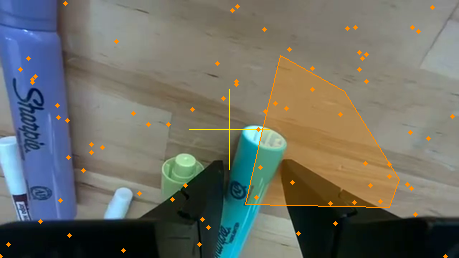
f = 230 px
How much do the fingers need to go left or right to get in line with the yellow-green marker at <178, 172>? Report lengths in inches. Left: 1.4 inches
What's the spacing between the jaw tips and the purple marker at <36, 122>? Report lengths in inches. 3.6 inches
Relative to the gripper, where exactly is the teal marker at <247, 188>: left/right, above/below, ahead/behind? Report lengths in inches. Left: 0.2 inches; down: 0.2 inches; back: 0.4 inches
